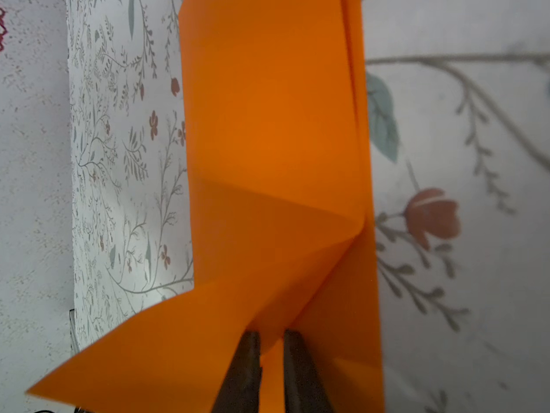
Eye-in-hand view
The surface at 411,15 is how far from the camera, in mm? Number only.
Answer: 62
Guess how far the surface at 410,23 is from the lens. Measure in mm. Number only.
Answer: 63
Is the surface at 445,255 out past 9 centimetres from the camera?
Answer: No
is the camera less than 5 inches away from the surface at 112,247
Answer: No
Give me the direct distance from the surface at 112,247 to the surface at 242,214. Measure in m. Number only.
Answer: 0.234
